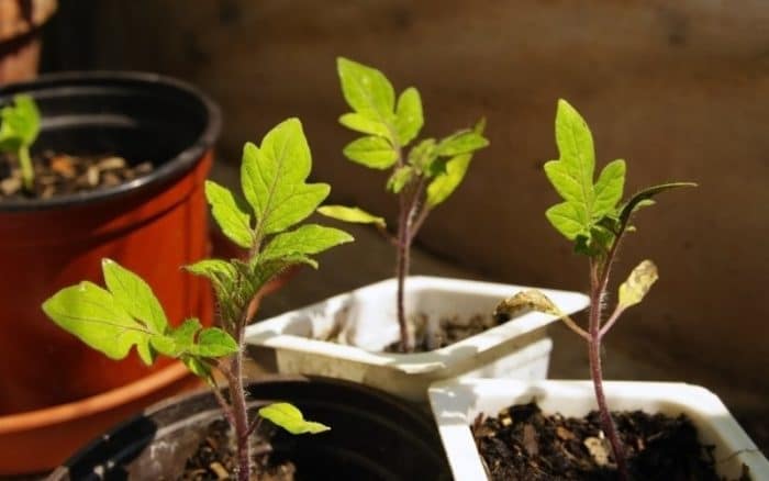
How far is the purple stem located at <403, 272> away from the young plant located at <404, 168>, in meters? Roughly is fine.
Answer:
approx 0.05 m
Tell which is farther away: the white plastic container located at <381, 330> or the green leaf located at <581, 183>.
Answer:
Looks like the white plastic container.
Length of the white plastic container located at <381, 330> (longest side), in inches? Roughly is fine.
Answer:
Roughly 4 in at its longest.
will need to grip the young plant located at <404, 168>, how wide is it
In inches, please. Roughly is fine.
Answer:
About 2 in, judging by the image.
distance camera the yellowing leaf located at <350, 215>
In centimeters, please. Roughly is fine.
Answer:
Around 45 cm.
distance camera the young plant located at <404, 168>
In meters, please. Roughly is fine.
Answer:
About 0.44 m from the camera.
